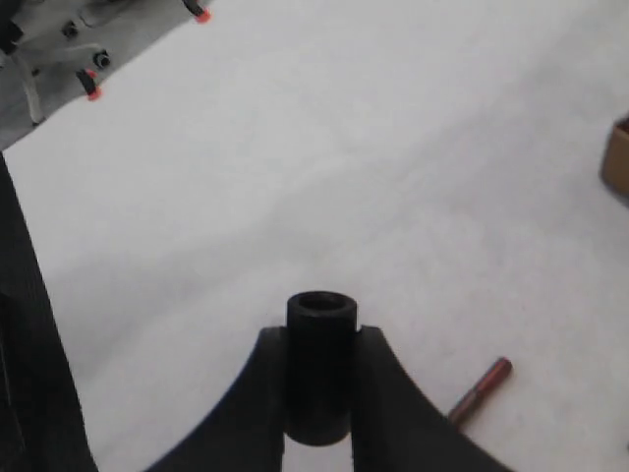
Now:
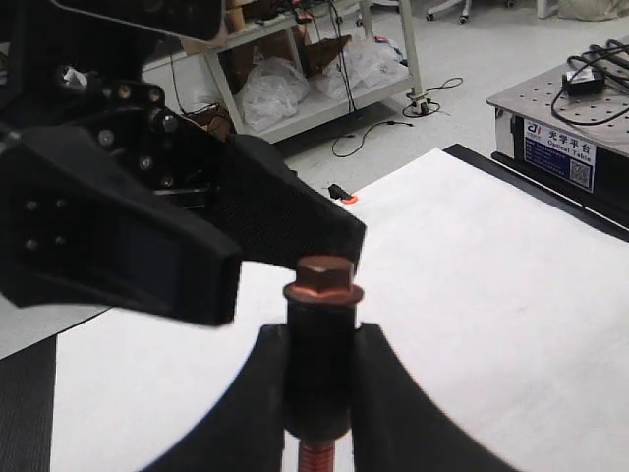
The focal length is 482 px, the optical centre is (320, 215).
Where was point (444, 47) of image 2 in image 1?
out of view
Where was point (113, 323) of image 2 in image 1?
[58, 131]
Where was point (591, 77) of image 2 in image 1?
out of view
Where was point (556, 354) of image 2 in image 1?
[507, 77]
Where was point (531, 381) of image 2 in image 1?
[483, 105]
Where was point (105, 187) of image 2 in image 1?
moved
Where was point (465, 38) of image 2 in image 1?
out of view
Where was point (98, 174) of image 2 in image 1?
moved
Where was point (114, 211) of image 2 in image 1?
moved
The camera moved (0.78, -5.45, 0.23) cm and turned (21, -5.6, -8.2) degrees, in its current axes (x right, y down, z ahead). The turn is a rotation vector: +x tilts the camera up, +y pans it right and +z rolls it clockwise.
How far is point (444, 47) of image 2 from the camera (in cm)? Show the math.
In image 1: out of view, so can't triangulate
Estimated depth: about 290.7 cm
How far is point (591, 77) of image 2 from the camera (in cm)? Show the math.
In image 1: out of view, so can't triangulate
Estimated depth: about 61.6 cm
